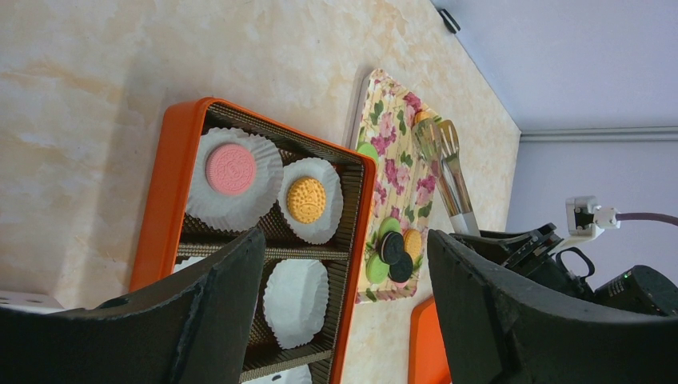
if the gripper stays where it is, does the paper liner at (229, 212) have to go left to line up with it? (Y/N) -> N.
To be horizontally centred in the wrist-camera photo, does the pink cookie at (232, 164) need to move right or left? -> right
To come in line with the gripper, should the orange cookie at (307, 198) be moved right or left in this photo? -> right
moving the gripper 30 centimeters forward: do the fingertips end up past the orange cookie at (307, 198)? (Y/N) -> Y.
